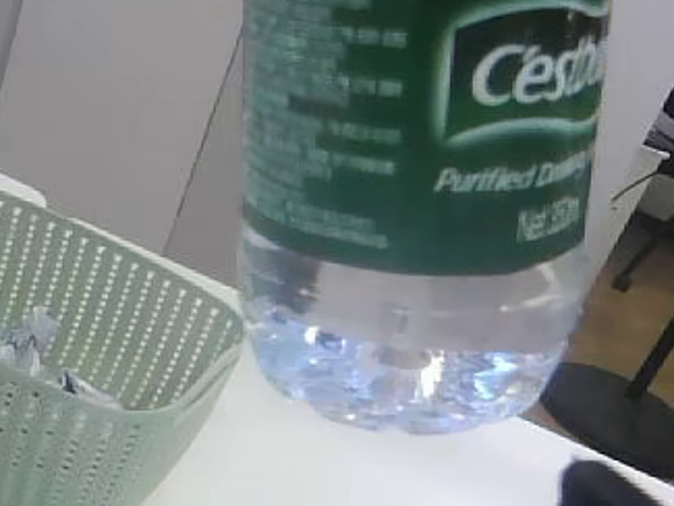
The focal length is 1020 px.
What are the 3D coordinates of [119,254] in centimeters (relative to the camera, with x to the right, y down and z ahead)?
(-13.3, 0.1, 61.3)

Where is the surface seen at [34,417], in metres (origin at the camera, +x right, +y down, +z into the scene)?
(-0.138, 0.075, 0.454)

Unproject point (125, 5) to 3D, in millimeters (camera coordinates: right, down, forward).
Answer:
(-392, -460, 1877)

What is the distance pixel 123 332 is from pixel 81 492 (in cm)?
15.0

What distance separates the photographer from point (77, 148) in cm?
198.4

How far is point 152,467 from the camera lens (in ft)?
1.626

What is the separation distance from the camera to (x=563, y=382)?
119.32 inches

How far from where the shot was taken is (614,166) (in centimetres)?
201.5

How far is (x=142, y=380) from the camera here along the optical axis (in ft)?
1.989

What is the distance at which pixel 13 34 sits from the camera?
6.201ft

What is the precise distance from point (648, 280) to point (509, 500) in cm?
376.0

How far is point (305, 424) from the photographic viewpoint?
690 millimetres

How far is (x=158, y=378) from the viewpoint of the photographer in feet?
1.983

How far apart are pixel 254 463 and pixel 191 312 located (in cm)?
10.4

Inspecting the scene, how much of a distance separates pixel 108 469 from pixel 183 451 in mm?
83

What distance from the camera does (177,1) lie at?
1.887 m
